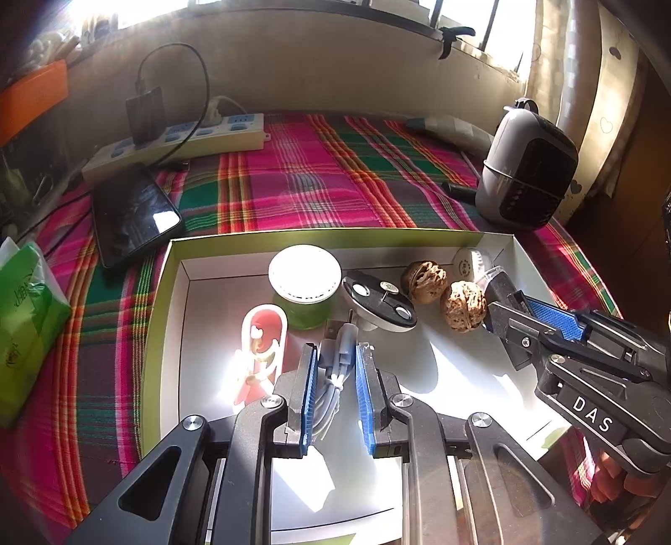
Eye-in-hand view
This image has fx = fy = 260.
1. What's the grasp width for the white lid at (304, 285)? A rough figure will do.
roughly 4 centimeters
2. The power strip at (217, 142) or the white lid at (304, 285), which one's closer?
the white lid
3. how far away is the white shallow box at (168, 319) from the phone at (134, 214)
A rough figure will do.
roughly 13 centimeters
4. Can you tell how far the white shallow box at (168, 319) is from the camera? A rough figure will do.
roughly 11 centimeters
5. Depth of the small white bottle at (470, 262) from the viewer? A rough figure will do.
roughly 16 centimeters
